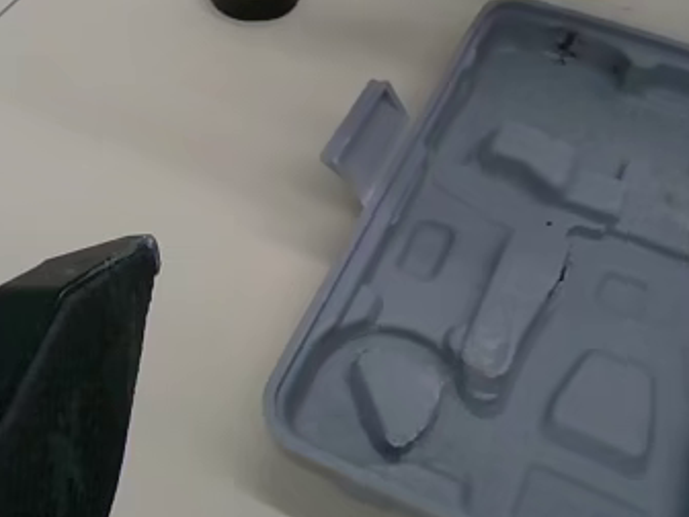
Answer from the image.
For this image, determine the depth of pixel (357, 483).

0.206 metres

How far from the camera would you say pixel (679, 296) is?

0.252 metres

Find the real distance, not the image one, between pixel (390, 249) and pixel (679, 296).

0.092 metres

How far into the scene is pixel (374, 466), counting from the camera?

0.210 metres

